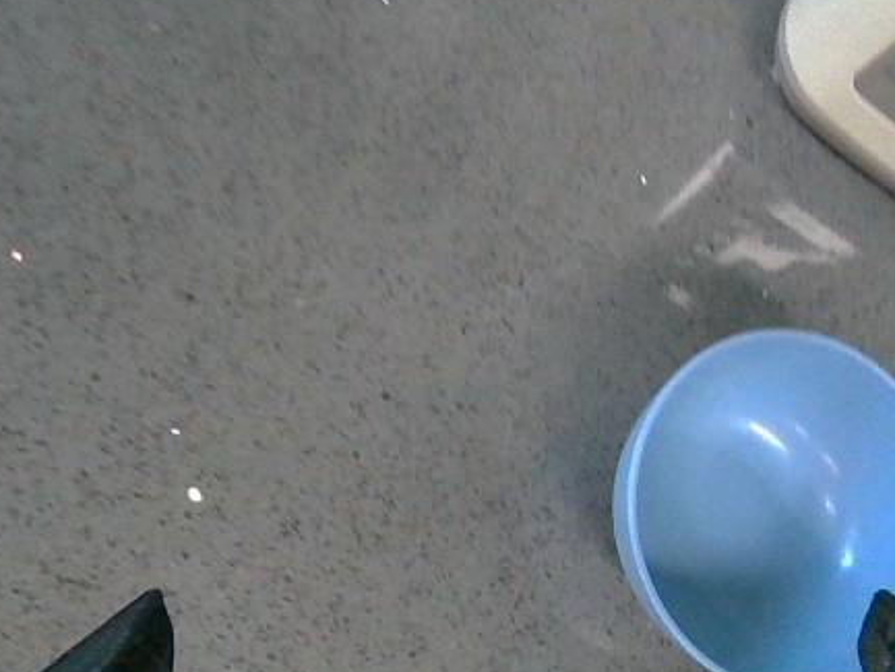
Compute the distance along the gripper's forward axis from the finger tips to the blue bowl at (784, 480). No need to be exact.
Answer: 20 centimeters.
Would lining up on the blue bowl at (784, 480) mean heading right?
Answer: Yes.
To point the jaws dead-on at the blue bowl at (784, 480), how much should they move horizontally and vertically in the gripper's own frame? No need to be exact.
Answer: Right by 13 centimeters, then down by 11 centimeters.
